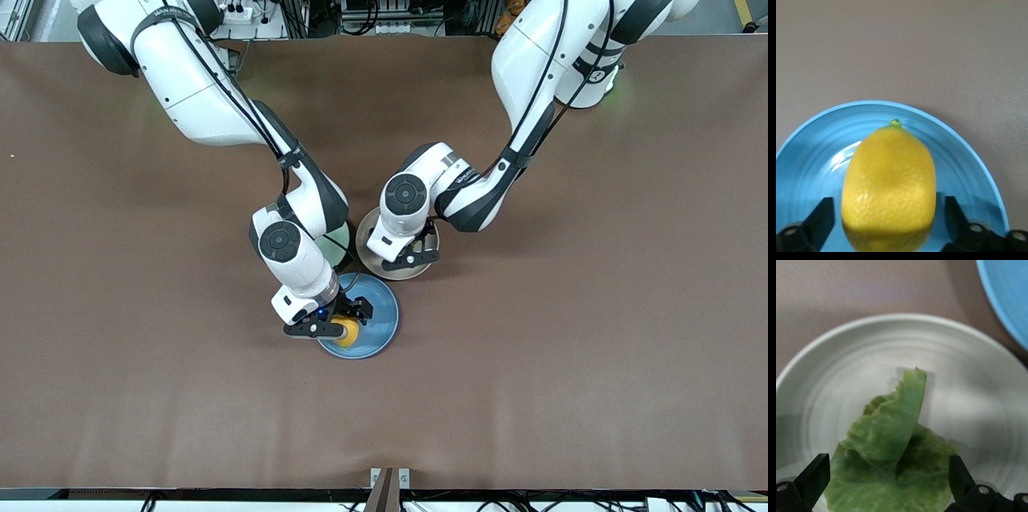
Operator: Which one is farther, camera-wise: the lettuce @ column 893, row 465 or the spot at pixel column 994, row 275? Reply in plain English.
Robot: Depth comparison of the lettuce @ column 893, row 465 and the spot at pixel column 994, row 275: the farther is the lettuce @ column 893, row 465.
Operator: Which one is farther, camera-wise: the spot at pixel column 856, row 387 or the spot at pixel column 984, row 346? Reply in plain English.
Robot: Depth comparison of the spot at pixel column 856, row 387 and the spot at pixel column 984, row 346: the farther is the spot at pixel column 856, row 387.
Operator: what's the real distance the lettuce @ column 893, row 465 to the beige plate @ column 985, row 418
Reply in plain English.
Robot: The distance from the lettuce @ column 893, row 465 to the beige plate @ column 985, row 418 is 7.3 centimeters.
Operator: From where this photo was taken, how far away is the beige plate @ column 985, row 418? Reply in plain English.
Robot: The estimated depth of the beige plate @ column 985, row 418 from the camera is 14.4 centimeters.
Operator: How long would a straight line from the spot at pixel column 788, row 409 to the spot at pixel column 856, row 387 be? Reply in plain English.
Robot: Straight-line distance, the spot at pixel column 788, row 409 to the spot at pixel column 856, row 387: 4.9 centimeters.
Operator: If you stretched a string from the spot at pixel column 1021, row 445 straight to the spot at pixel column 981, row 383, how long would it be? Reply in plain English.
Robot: The 3D distance between the spot at pixel column 1021, row 445 and the spot at pixel column 981, row 383 comes to 5.5 centimeters.
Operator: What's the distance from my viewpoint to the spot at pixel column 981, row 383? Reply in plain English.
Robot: The spot at pixel column 981, row 383 appears at a camera distance of 13.3 centimeters.
